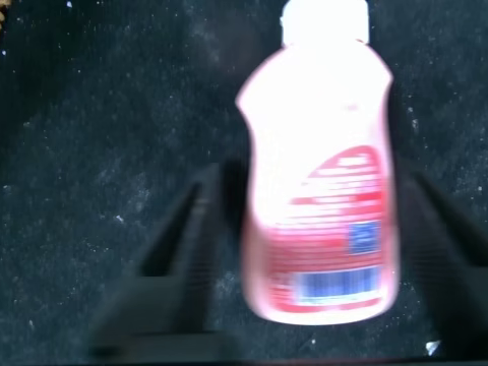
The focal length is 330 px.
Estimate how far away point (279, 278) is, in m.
0.102
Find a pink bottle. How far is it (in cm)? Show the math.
Position in the image: (320, 238)
Edge pixels: (251, 164), (390, 159)
Size in the image = √((390 − 251)² + (164 − 159)²) = 139 px
Real size ≈ 4.6 cm
Depth = focal length × real size ÷ size in the image = 330 × 4.6 ÷ 139 = 10.9 cm
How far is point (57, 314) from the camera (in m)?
0.135
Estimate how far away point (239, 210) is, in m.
0.133
